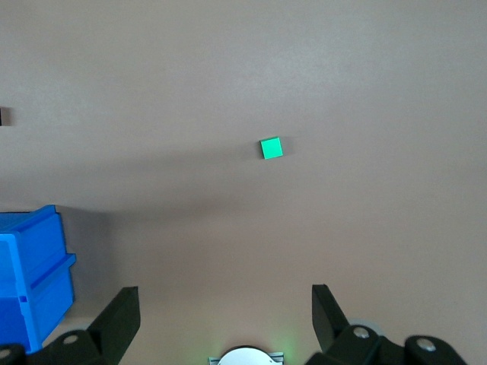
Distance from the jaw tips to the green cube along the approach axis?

about 16.0 in

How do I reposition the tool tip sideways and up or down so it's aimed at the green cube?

right by 2.5 in, up by 3.4 in

